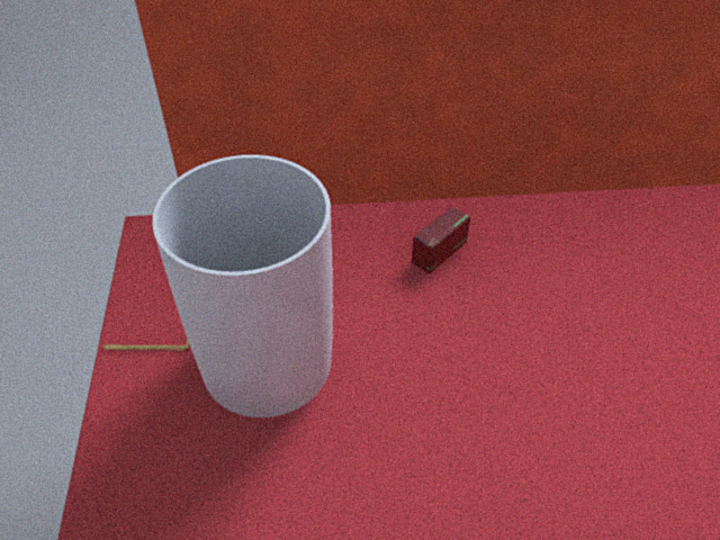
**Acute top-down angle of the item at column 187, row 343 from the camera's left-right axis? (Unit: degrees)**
0°.

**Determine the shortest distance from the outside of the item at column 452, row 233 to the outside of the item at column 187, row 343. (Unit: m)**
0.219 metres.

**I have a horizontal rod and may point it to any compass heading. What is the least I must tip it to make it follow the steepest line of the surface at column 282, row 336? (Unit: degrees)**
89°.

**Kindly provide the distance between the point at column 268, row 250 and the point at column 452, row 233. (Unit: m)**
0.189 metres.

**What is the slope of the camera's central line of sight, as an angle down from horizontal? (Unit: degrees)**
47°.

